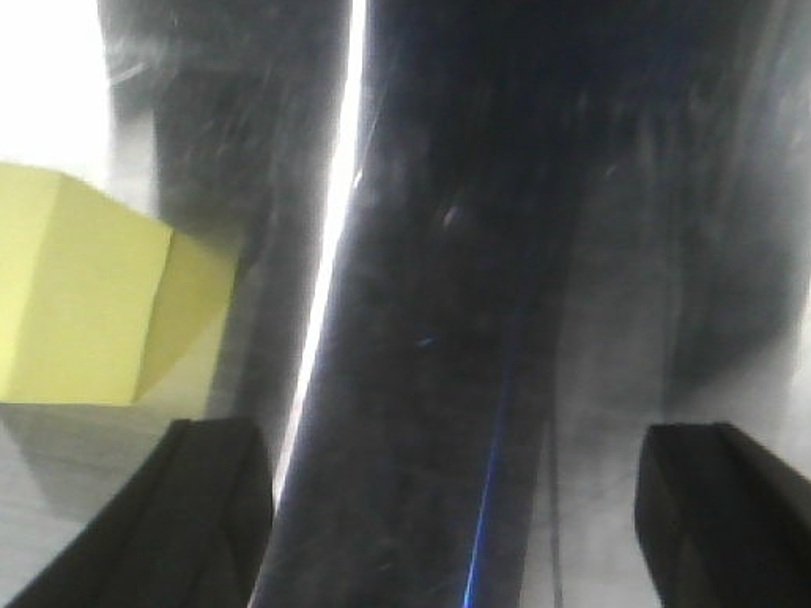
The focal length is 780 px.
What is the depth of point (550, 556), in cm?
23.2
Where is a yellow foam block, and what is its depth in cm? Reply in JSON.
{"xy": [73, 298], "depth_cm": 21.9}
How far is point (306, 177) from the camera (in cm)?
26.5
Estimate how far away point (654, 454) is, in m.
0.101
